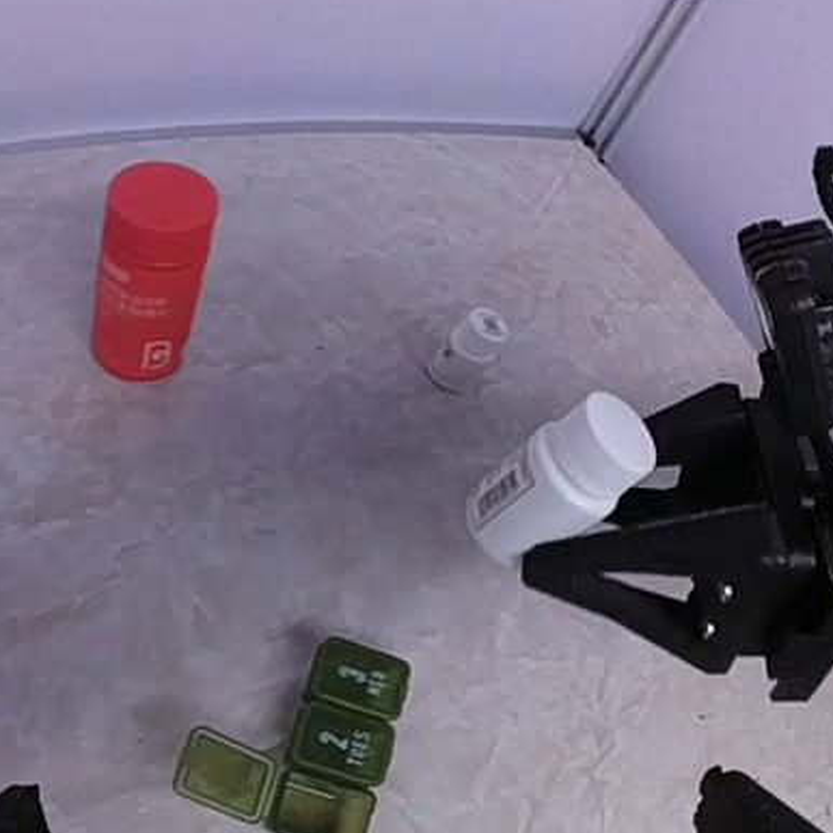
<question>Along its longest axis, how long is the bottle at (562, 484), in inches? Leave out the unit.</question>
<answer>2.5</answer>
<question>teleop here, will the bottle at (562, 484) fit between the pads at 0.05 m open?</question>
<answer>yes</answer>
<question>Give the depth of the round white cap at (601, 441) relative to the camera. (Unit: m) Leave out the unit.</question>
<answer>0.210</answer>
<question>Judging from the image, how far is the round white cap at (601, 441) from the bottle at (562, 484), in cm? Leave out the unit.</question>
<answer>1.7</answer>
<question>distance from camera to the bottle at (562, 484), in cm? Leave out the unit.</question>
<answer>21.6</answer>
